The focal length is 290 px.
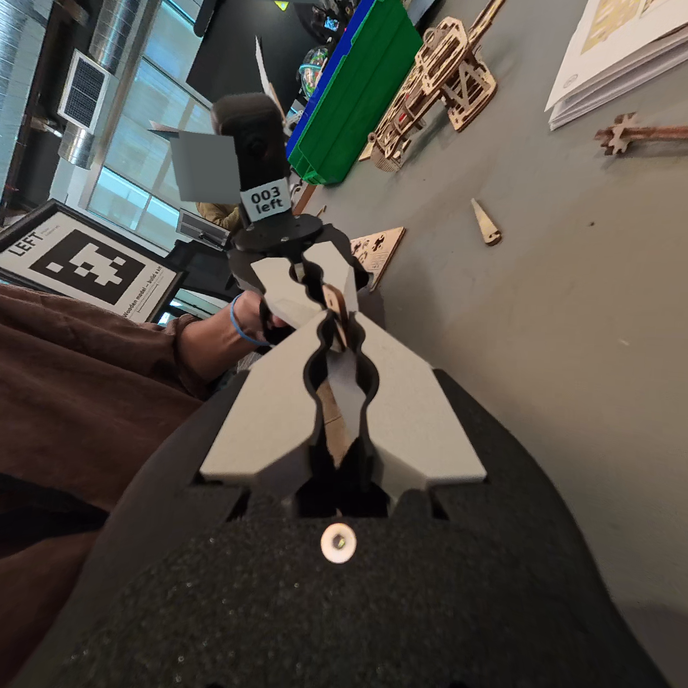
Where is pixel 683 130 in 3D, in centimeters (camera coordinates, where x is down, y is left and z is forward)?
(-7.8, -12.3, 10.5)

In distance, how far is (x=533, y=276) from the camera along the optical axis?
0.138m

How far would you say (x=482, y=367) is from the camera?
5.52 inches

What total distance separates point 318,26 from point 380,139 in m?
0.987

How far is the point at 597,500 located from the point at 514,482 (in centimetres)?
5.0

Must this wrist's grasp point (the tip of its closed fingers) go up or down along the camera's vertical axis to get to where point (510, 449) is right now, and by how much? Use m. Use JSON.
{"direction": "down", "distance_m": 0.041}

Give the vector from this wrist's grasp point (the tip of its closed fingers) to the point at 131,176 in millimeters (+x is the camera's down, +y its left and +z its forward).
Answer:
(-2504, 3191, 4179)

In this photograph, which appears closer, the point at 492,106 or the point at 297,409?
the point at 297,409

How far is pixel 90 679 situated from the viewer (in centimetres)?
3.7

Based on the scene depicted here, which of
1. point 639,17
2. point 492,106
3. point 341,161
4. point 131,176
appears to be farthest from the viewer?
point 131,176

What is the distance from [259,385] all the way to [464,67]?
1.001ft

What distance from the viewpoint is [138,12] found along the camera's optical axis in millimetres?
3206

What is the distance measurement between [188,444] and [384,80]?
67.7cm

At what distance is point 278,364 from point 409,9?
91.8 centimetres

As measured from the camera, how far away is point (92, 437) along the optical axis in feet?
0.865

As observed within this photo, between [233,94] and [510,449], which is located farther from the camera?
[233,94]

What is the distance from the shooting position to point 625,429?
89mm

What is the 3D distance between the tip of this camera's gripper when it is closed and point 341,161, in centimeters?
52.6

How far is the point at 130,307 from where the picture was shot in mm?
662

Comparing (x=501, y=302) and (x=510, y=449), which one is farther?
(x=501, y=302)

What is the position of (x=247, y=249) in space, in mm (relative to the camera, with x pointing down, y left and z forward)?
(-71, 73, 217)

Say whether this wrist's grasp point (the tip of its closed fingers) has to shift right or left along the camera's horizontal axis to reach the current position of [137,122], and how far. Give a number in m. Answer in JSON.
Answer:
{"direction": "left", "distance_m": 2.909}

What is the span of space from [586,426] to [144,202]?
593.4 cm

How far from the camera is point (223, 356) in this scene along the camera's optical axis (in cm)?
36.4

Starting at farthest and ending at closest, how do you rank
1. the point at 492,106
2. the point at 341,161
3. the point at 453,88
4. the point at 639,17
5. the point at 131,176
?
the point at 131,176, the point at 341,161, the point at 453,88, the point at 492,106, the point at 639,17

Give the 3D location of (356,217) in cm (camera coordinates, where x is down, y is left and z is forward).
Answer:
(-17.6, -1.8, 40.2)

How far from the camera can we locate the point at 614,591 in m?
0.078
